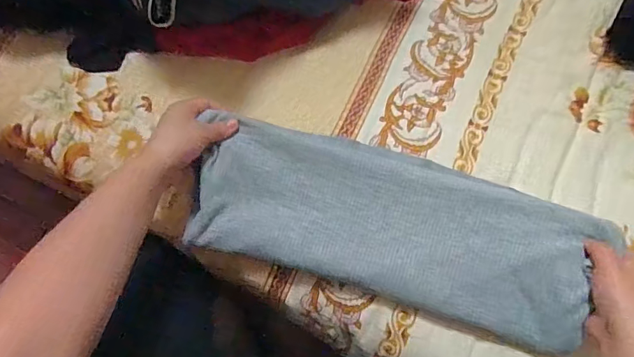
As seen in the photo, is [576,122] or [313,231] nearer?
[313,231]

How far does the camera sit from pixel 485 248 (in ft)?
1.597

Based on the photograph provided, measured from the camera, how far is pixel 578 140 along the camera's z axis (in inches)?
22.62

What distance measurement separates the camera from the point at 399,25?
0.614 metres

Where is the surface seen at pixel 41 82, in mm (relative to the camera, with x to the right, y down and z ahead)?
(-352, -123, 587)

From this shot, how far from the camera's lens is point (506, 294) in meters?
0.475

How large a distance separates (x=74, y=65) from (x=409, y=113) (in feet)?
1.422

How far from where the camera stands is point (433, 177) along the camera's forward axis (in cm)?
51.3

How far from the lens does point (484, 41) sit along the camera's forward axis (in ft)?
2.012

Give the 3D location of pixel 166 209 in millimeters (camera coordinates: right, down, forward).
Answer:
(-180, 37, 552)

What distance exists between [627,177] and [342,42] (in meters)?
0.383

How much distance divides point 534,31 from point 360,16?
0.233 meters

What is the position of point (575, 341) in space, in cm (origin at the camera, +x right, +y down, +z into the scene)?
(24.8, 15.6, 45.4)

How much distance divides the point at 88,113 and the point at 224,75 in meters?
0.177

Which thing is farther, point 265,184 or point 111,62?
point 111,62

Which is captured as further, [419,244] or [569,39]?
[569,39]

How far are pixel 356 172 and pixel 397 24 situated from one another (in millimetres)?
226

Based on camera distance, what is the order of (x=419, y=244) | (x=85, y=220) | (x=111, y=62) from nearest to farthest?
(x=85, y=220)
(x=419, y=244)
(x=111, y=62)

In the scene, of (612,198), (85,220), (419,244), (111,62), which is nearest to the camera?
(85,220)

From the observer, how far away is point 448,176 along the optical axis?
0.517 metres

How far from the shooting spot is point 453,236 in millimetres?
491

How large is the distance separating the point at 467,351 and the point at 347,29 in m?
0.424

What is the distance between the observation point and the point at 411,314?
504 mm
